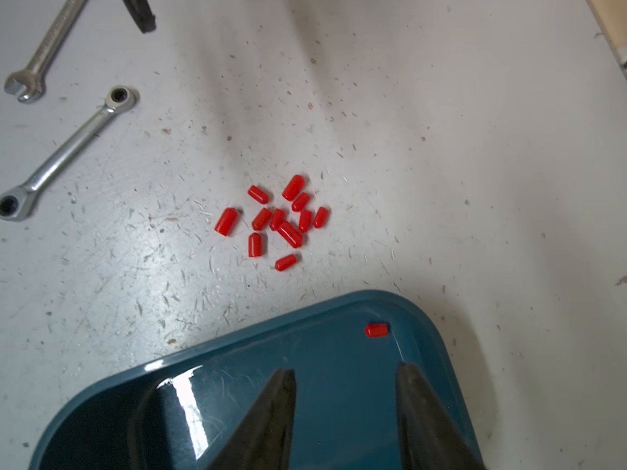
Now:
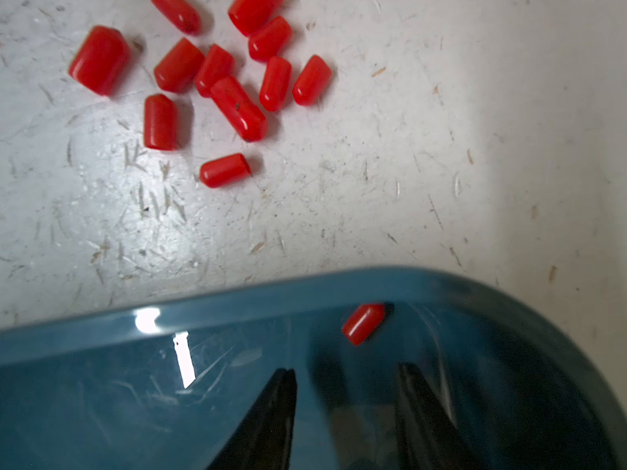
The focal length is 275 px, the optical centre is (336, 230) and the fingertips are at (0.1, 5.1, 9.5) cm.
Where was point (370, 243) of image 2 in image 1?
[356, 287]
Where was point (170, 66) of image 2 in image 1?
[258, 220]
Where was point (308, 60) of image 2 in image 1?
[318, 208]
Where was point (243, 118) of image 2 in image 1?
[291, 237]
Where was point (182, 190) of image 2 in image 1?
[264, 274]
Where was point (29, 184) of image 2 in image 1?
[191, 282]
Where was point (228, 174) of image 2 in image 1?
[287, 263]
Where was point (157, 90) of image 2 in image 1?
[252, 230]
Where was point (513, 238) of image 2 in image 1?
[423, 274]
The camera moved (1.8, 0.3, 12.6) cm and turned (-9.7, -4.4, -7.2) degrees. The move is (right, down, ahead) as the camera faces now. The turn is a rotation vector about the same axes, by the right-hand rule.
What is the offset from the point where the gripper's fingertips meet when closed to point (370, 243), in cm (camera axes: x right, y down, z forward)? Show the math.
In image 1: (356, 287)
Lens distortion: small
Without the rotation = (356, 287) rotated by (9.7, 4.4, 7.2) degrees = (372, 243)
Parallax in x = 372 − 370 = 2 px, too small to triangulate
Depth ≈ 11.4 cm
Right of the camera = (x − centre x) × depth / focal length = (370 − 336) × 11.4 / 275 = 1.4 cm
Down from the camera = (y − centre y) × depth / focal length = (243 − 230) × 11.4 / 275 = 0.5 cm
Offset = (right, down, depth) − fingertips = (1.4, 0.5, 11.4) − (0.1, 5.1, 9.5) = (1.3, -4.6, 1.9) cm
Is that point where the fingertips would close? no
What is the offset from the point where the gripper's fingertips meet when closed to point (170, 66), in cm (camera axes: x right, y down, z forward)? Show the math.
In image 1: (258, 220)
Lens distortion: small
Without the rotation = (258, 220) rotated by (9.7, 4.4, 7.2) degrees = (284, 165)
Parallax in x = 284 − 170 = 114 px
Pixels from centre = 284 − 336 = -52 px
Depth = (focal length × move right − pixels from centre × move ahead) / parallax = (275 × 1.8 − (-52) × 12.6) / 114 = (495 − (-655.2)) / 114 = 1150.2 / 114 = 10.1 cm
Right of the camera ≈ -6.2 cm
Down from the camera ≈ -5.6 cm
Offset = (right, down, depth) − fingertips = (-6.2, -5.6, 10.1) − (0.1, 5.1, 9.5) = (-6.3, -10.7, 0.6) cm
Is that point where the fingertips would close? no
